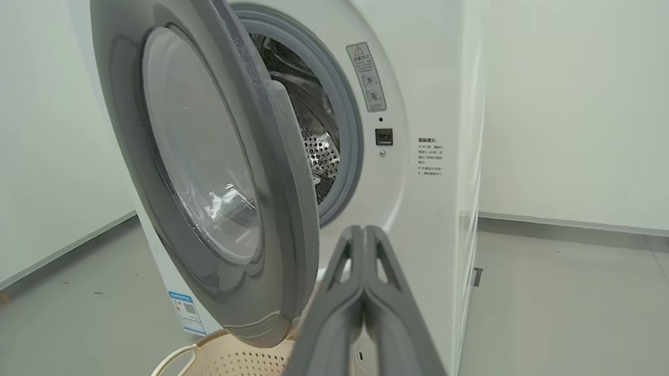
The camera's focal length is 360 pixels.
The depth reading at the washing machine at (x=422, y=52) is 39.5 centimetres.
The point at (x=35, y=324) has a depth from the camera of 96.2 centimetres.
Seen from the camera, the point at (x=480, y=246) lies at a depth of 108.6 centimetres.
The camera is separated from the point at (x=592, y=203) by 94.8 centimetres.
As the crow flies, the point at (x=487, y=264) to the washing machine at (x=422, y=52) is 78.4 centimetres.
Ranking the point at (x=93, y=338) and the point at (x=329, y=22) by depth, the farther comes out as the point at (x=93, y=338).
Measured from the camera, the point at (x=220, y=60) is 26.5 centimetres away.
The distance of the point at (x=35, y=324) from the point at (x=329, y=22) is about 113.9 centimetres.
